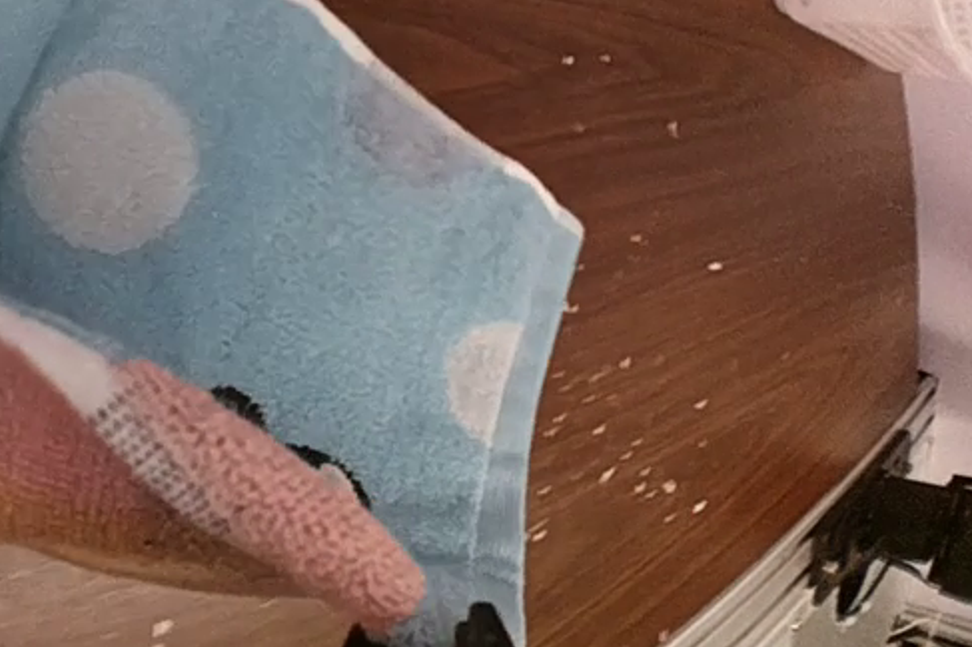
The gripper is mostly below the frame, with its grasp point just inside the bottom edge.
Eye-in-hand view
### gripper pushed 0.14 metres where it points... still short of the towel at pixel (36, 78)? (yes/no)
no

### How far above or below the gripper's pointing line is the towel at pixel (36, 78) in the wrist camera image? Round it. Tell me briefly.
Move 0.07 metres up.

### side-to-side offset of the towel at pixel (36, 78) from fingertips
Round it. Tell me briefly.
Around 0.09 metres to the left.

